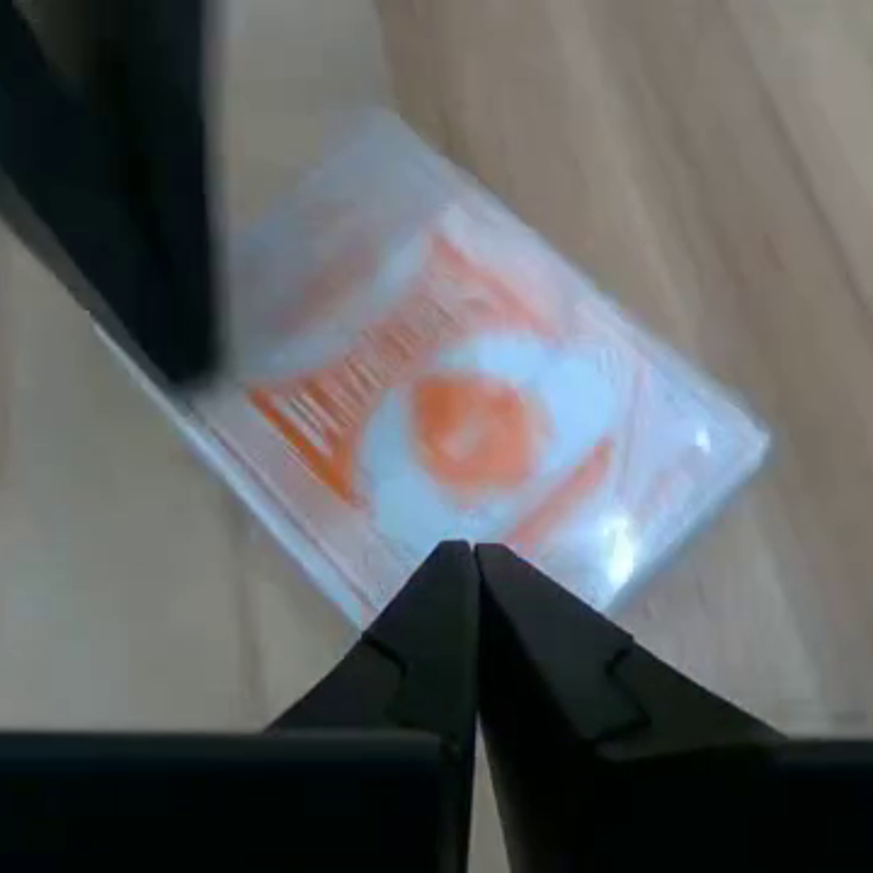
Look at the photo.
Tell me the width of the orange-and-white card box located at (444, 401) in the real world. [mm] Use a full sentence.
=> A gripper closing on the orange-and-white card box located at (444, 401) needs an opening of about 102 millimeters.
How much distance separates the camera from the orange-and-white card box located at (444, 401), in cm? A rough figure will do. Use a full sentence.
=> The range from the camera to the orange-and-white card box located at (444, 401) is 15 centimeters.
